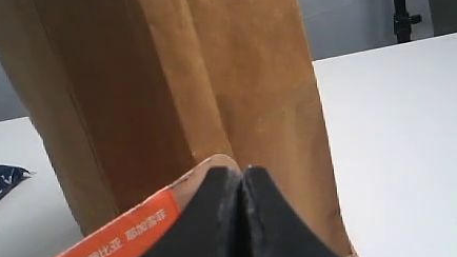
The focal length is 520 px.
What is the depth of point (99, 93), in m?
0.25
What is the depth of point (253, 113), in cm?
28.7
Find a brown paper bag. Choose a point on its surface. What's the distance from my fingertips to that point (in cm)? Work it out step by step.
Where the fingertips would meet: pixel (237, 233), depth: about 12.0 cm
Brown paper bag: pixel (141, 20), depth: about 22.8 cm
Forward = object depth - fingertip depth = 22.8 - 12.0 = 10.8 cm
Right of the fingertips: about -4.1 cm
Down from the fingertips: about -6.3 cm
Total distance = sqrt(forward^2 + right^2 + down^2) = sqrt(10.8^2 + (-4.1)^2 + (-6.3)^2) = 13.2 cm
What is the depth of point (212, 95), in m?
0.26
